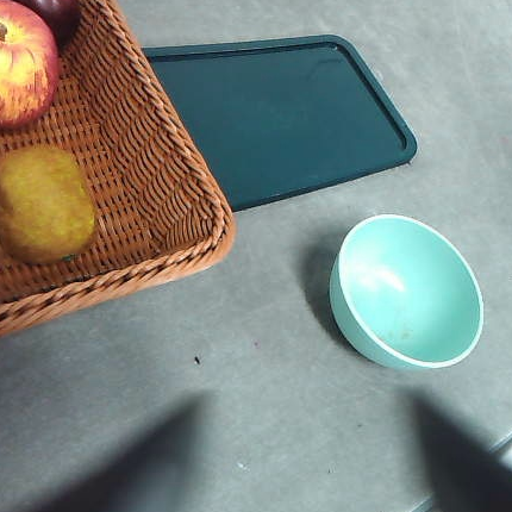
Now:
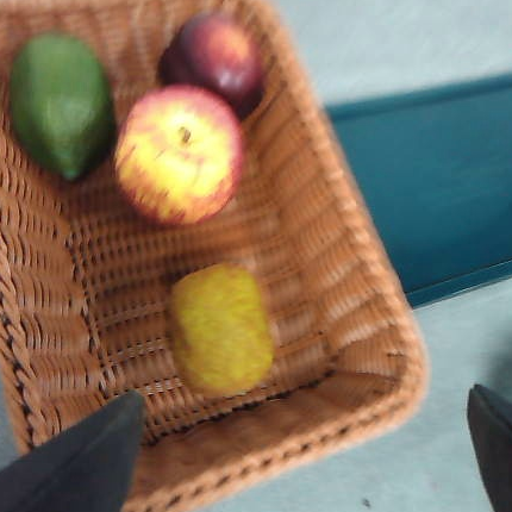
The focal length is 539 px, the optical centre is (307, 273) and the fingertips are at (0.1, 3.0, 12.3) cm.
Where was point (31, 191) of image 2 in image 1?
out of view
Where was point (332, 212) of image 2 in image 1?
[147, 110]
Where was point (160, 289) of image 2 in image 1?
out of view
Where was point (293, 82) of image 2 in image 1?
[107, 5]
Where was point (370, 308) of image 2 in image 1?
[184, 187]
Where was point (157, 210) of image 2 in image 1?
out of view
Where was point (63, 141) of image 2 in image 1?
out of view
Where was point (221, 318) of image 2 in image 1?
[41, 182]
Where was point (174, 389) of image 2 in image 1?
[3, 268]
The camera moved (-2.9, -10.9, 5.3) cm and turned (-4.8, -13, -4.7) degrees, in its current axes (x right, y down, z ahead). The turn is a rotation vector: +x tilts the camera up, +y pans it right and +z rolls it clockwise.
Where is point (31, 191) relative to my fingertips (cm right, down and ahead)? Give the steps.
In image 1: out of view, so can't triangulate
Depth: about 30.0 cm
Right of the camera: about -15.2 cm
Down from the camera: about -4.6 cm
Offset = (right, down, depth) - fingertips = (-15.2, -4.6, 30.0) - (0.1, 3.0, 12.3) = (-15.3, -7.6, 17.7) cm
Is that point where the fingertips would close? no
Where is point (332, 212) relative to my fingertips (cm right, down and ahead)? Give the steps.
In image 1: (147, 110)
Lens distortion: small
Without the rotation = (147, 110) rotated by (4.8, 13, 4.7) degrees = (286, 59)
Disparity in y = 59 - 212 = -153 px
Pixels from centre = 59 - 273 = -214 px
Depth = (focal length * move down - pixels from centre * move ahead) / disparity = (539 * (-10.9) - (-214) * 5.3) / (-153) = (-5875.1 - (-1134.2)) / (-153) = -4740.9 / (-153) = 31.0 cm
Right of the camera = (x - centre x) * depth / focal length = (332 - 307) * 31.0 / 539 = 1.4 cm
Down from the camera = (y - centre y) * depth / focal length = (212 - 273) * 31.0 / 539 = -3.5 cm
Offset = (right, down, depth) - fingertips = (1.4, -3.5, 31.0) - (0.1, 3.0, 12.3) = (1.3, -6.5, 18.7) cm
Is that point where the fingertips would close? no
